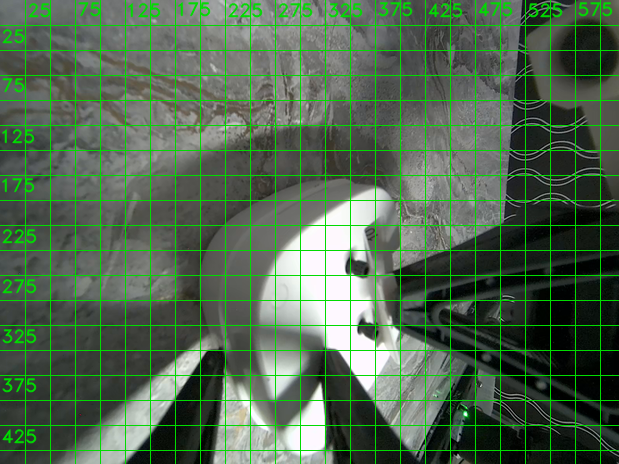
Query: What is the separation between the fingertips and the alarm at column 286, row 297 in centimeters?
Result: 3
